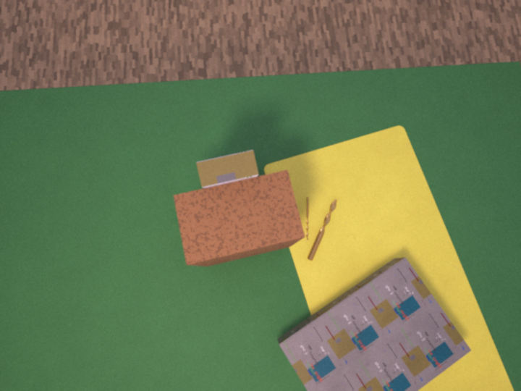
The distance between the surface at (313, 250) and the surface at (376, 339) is 5.2 inches.
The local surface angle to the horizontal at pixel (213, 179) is 13 degrees.
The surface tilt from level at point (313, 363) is 0 degrees.
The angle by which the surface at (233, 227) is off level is 0 degrees.
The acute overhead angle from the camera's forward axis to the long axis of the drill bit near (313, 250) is 21 degrees.
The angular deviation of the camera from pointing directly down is 12 degrees.
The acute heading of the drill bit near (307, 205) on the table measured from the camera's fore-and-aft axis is 2 degrees.
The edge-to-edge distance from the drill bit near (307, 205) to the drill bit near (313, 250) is 0.3 inches.
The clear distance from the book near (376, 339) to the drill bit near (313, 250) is 2.3 inches.
